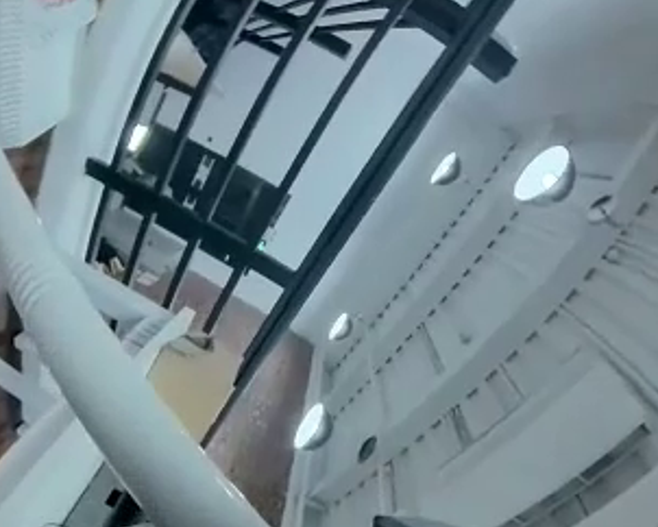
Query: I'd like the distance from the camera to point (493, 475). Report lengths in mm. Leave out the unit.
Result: 1696
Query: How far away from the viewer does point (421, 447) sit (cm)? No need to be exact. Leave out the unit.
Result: 291
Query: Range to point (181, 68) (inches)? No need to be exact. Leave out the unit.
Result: 149
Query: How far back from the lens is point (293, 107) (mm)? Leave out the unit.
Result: 5235
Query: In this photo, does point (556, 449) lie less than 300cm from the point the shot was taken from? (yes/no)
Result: yes
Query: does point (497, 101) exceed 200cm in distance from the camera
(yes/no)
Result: yes
